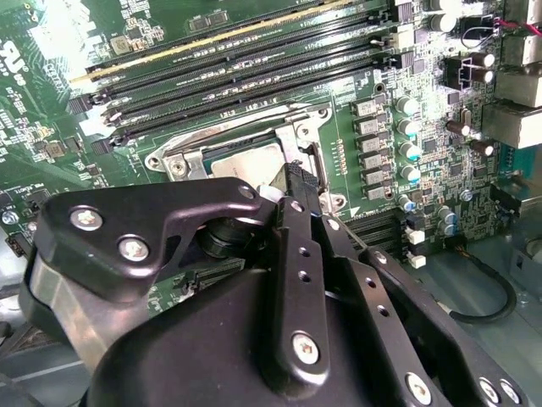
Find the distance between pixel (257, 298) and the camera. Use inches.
about 3.3 inches
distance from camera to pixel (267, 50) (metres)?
about 0.160 metres
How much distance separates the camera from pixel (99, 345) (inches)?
about 2.5 inches
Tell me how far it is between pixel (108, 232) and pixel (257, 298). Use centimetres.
about 3.8 centimetres
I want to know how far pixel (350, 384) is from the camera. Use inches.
about 2.7 inches
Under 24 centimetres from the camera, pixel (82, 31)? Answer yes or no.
yes
